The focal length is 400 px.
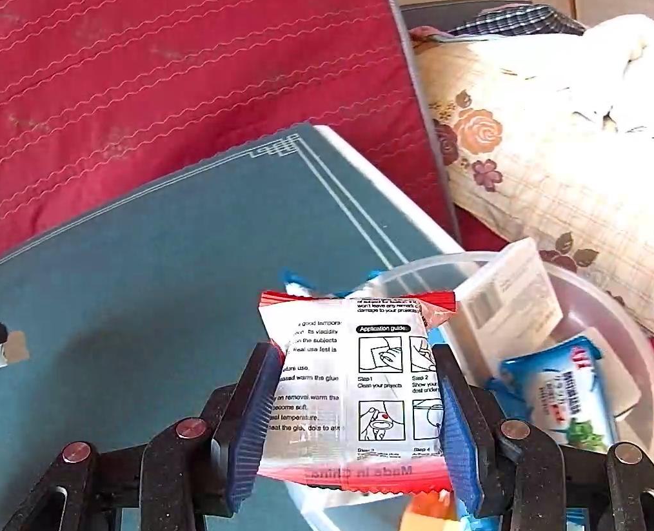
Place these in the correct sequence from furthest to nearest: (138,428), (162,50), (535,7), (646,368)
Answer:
(535,7) > (162,50) > (138,428) > (646,368)

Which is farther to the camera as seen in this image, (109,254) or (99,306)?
(109,254)

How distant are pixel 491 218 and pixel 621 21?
69.0 cm

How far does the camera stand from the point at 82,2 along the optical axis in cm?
52.5

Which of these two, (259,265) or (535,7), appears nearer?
(259,265)

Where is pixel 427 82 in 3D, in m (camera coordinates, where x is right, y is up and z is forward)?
(0.277, 0.512, 1.008)

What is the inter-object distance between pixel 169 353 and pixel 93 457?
10.78 inches

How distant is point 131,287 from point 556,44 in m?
1.116

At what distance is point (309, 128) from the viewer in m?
0.660

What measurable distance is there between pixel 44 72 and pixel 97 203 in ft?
0.940

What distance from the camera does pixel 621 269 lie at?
2.250ft

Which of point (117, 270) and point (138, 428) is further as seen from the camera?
point (117, 270)

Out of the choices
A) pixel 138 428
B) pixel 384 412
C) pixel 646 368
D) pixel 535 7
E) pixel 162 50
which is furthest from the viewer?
pixel 535 7

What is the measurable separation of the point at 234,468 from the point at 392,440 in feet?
0.134

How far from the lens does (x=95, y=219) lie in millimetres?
585

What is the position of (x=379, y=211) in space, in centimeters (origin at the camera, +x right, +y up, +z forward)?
(5.6, 5.8, 41.8)

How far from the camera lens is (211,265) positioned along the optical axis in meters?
0.409

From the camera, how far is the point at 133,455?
7.3 cm

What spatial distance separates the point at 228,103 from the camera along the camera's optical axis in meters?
0.687

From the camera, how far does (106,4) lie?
54.9 centimetres

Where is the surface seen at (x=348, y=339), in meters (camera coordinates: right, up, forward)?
(0.006, -0.021, 0.109)

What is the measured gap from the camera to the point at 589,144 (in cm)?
74.2

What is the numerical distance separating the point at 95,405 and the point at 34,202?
554 mm
